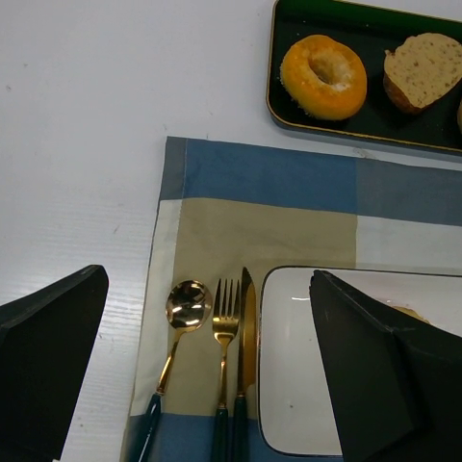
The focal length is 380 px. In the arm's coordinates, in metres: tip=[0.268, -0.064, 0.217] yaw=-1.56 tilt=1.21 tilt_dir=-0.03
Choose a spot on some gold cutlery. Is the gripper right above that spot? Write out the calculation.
Gold cutlery: at (223, 328)
Where the gripper would land: (186, 323)
Offset right in the picture ≈ 0.034 m
Offset up in the picture ≈ -0.003 m
Picture right, in the arm's axes = (cos(yaw), sin(yaw)) = (cos(-1.56), sin(-1.56)) = (0.011, -1.000)
Picture up, in the arm's axes = (-sin(yaw), cos(yaw)) = (1.000, 0.011)
Move = offset right × picture right + offset up × picture up = 0.034 × (0.011, -1.000) + (-0.003) × (1.000, 0.011) = (-0.003, -0.034) m
New position = tip + move = (0.268, -0.064) + (-0.003, -0.034) = (0.265, -0.098) m
Distance to move = √((-0.003)² + (-0.034)²) = 0.034 m
Lined up (within 0.02 m)? 0.034 ≥ 0.02, so no
